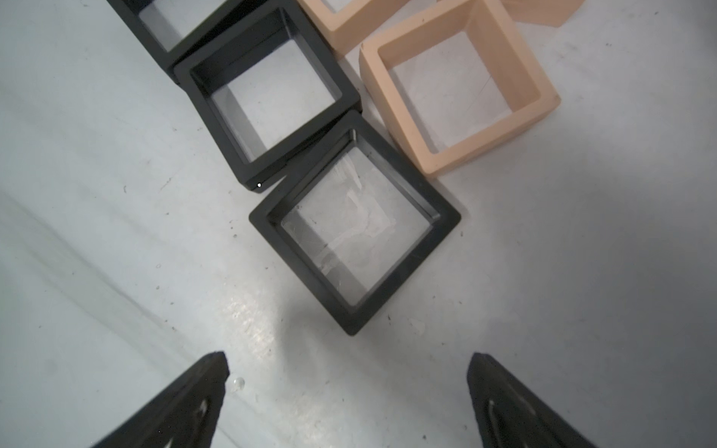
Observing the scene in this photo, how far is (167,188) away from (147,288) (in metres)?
0.050

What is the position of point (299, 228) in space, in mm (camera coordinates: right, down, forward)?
(-31, 2, 132)

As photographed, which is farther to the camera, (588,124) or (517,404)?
(588,124)

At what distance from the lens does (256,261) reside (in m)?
0.130

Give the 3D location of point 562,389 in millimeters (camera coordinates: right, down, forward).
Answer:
(95, 72, 123)

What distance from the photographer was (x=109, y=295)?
0.128m

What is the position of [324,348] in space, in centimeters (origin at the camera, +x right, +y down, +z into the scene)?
(-1.7, 5.7, 12.5)

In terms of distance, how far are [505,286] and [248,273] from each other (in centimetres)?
12.9

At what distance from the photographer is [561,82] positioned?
0.140m

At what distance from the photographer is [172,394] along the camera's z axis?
7.0 centimetres

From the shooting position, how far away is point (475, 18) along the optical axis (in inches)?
5.22

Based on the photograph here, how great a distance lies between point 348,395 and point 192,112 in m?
0.162

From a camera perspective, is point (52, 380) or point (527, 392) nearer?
point (527, 392)

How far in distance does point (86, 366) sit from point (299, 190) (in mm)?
137

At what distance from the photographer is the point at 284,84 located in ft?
0.465

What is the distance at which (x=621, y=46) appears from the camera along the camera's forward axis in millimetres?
142

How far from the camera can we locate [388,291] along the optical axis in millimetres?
113

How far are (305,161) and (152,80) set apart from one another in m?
0.107

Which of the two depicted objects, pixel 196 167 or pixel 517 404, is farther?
pixel 196 167

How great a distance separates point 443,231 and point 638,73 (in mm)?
136

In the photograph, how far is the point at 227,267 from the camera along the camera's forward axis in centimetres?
13.0
